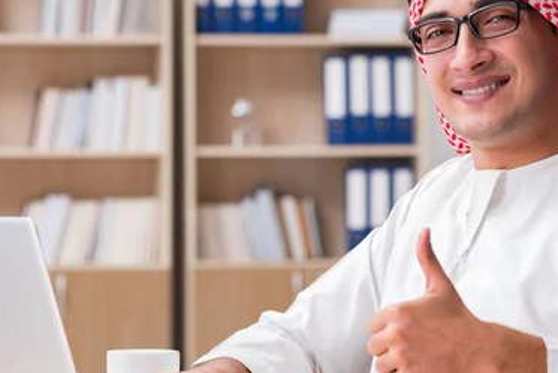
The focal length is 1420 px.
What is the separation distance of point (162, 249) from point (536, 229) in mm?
3282

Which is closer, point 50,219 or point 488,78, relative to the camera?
point 488,78

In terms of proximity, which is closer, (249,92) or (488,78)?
(488,78)

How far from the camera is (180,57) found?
5353 millimetres

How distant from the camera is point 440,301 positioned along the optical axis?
1.49 m

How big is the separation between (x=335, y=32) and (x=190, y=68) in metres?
0.55

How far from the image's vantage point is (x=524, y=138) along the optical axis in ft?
6.82

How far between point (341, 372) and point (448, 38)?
1.74ft

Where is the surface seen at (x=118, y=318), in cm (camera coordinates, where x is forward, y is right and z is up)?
(508, -57, -47)

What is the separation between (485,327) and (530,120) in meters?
0.64

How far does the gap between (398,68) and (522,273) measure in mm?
3303

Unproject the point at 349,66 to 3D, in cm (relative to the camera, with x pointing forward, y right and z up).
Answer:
(519, 26, 44)

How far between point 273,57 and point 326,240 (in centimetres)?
72

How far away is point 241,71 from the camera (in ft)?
17.7

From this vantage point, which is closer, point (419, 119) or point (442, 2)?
point (442, 2)

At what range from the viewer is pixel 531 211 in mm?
1986

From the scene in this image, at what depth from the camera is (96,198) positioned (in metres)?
5.37

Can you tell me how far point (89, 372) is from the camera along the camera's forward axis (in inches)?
195

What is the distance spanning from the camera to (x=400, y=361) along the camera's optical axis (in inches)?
58.4

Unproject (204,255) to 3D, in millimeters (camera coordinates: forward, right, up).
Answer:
(5294, -277, -255)

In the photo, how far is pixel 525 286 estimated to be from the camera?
1.89 meters
